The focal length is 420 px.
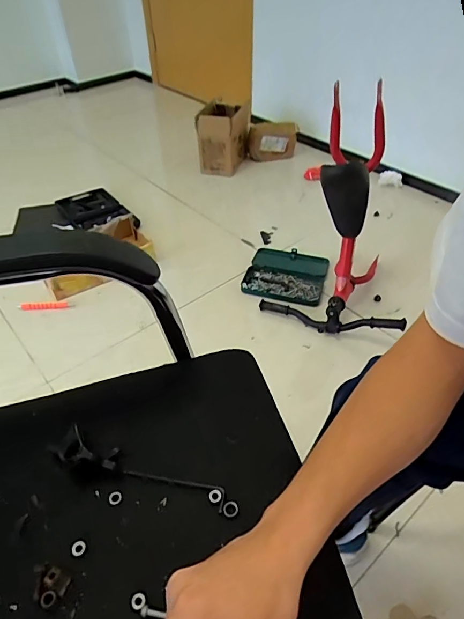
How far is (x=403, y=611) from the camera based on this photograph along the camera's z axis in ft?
2.27

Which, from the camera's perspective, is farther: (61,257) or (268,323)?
(268,323)

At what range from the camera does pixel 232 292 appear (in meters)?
1.28

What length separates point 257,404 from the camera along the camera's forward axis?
0.50 m

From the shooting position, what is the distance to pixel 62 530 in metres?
0.40

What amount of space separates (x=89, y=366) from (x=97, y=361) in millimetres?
23

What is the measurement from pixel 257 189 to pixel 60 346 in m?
1.07

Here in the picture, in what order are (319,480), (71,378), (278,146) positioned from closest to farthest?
(319,480) < (71,378) < (278,146)

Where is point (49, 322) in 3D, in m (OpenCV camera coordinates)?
(-0.553, 0.038, 1.280)

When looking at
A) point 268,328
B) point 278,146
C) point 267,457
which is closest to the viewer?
point 267,457

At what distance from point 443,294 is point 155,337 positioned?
90.4 centimetres

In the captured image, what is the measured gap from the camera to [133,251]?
0.44 m

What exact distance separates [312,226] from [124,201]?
70.8 cm

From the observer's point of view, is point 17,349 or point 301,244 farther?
point 301,244

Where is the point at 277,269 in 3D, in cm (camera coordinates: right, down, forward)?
(14.2, -12.7, 132.6)

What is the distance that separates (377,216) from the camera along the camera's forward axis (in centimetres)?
155.5

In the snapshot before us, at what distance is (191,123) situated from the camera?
263.1cm

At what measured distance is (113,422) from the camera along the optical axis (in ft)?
1.61

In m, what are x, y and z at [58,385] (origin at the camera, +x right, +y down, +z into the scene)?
(-0.431, 0.189, 1.046)

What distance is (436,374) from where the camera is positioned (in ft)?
1.20

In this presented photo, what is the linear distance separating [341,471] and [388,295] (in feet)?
3.34

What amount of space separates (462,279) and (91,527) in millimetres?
399

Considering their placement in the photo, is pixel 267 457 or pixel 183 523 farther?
pixel 267 457
